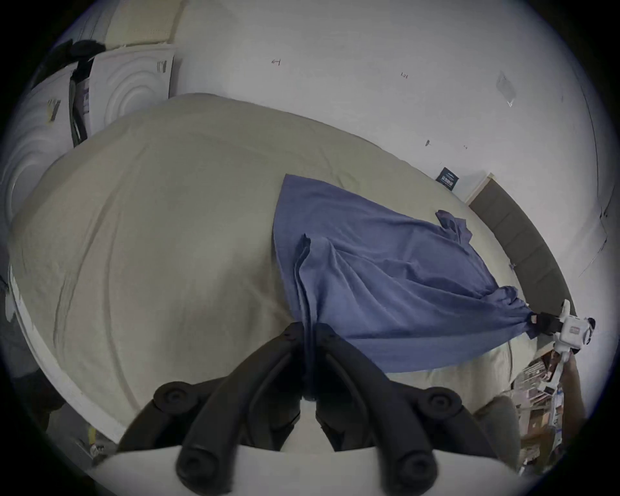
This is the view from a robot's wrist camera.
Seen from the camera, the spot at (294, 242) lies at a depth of 22.1 cm.
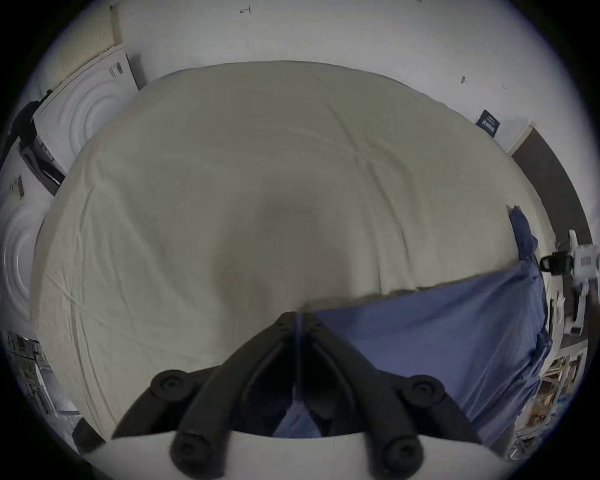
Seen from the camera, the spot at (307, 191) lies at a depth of 15.5 cm.
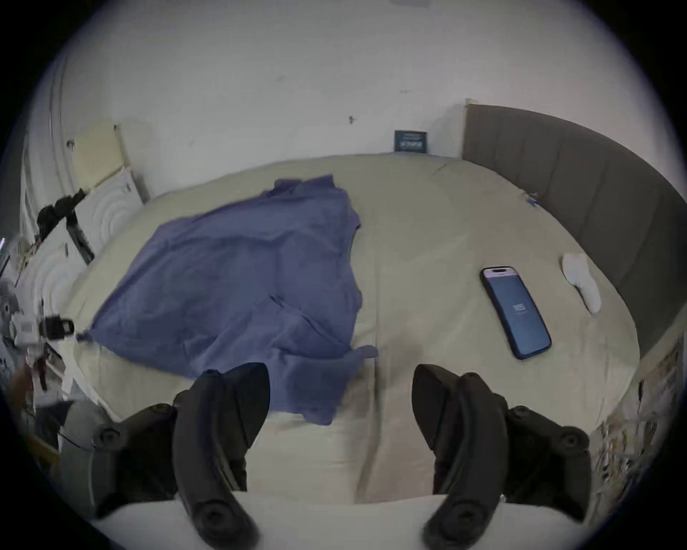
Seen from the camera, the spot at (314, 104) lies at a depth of 77.7 cm.
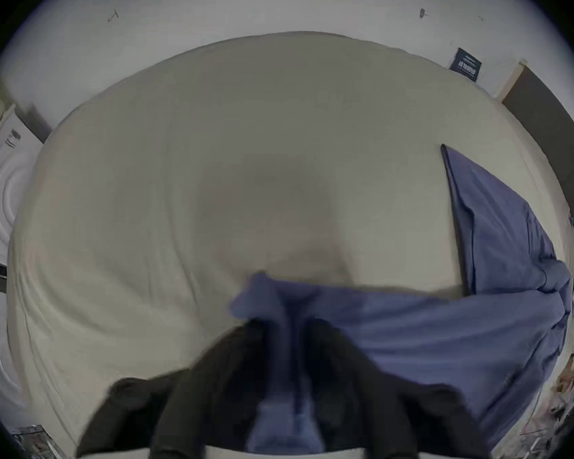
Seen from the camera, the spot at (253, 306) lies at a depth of 11.2 cm.
